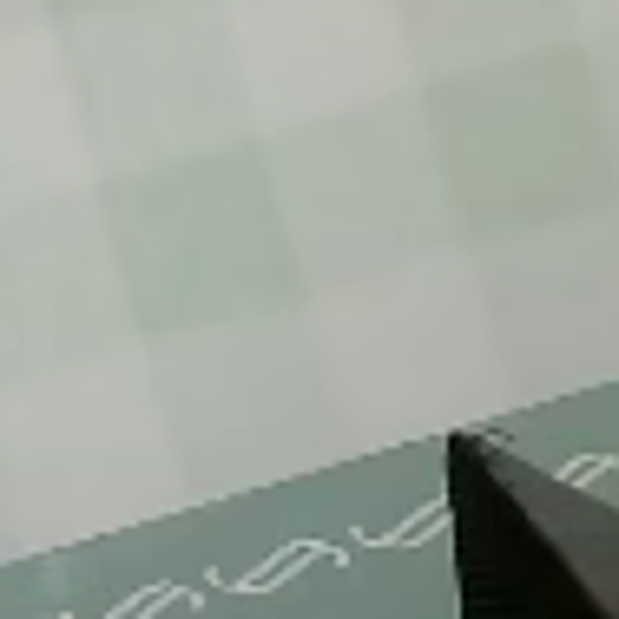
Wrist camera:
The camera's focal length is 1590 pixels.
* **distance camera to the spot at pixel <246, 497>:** 36.1 cm
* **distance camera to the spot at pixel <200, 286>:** 35.9 cm
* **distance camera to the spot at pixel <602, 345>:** 37.0 cm
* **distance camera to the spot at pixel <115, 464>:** 35.7 cm
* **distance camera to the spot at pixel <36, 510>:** 35.5 cm
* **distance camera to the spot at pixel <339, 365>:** 36.3 cm
